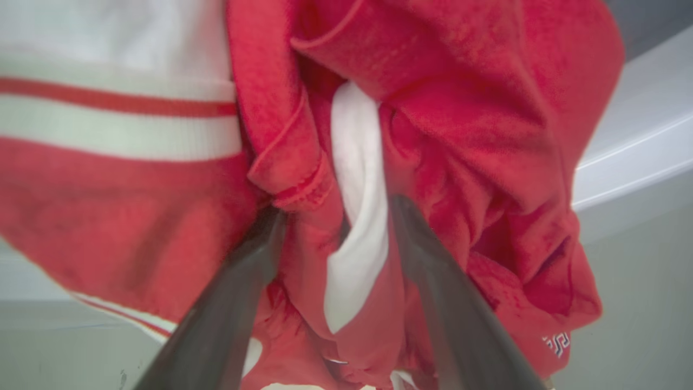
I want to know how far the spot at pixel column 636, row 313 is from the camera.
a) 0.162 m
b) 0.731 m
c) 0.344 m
c)
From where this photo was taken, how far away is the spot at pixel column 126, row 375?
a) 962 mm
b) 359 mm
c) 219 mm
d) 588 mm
b)
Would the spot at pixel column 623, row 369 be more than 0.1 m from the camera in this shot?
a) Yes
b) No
a)
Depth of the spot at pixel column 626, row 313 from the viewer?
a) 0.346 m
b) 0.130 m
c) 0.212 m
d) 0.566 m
a)
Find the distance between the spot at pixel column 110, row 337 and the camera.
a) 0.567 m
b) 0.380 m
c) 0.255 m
b)
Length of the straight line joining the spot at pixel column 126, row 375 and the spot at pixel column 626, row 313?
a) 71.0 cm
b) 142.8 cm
a)
